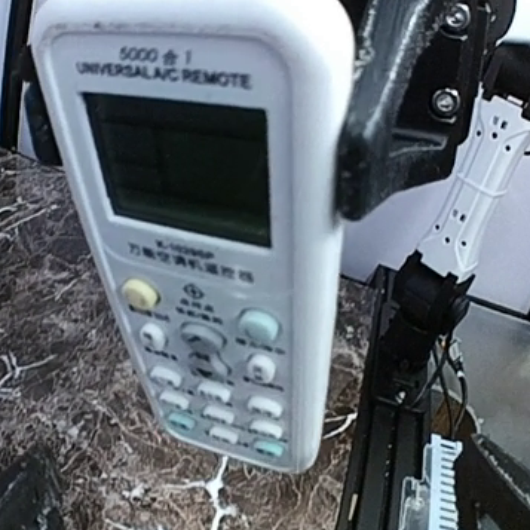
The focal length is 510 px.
which way does the remote control at pixel (195, 217) need to move to get to the black rail at pixel (380, 440)? left or right?
right
relative to the remote control at pixel (195, 217), is the black rail at pixel (380, 440) down or up in the photo
down
Does the black rail at pixel (380, 440) have to move farther from or closer to the camera to get to the remote control at pixel (195, 217)?
closer
